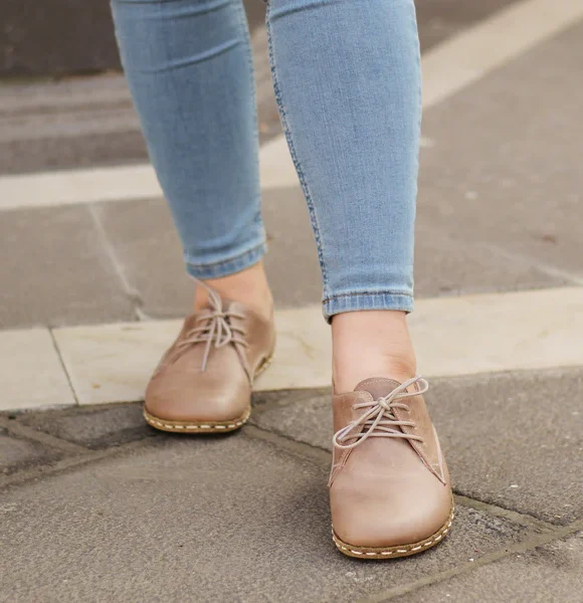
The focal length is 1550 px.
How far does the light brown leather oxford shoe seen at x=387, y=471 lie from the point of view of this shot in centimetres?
134
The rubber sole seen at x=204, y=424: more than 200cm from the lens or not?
nope
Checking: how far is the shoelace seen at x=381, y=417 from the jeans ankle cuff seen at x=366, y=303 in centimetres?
10
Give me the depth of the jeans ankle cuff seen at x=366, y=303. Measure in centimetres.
137
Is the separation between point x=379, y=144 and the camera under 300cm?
yep
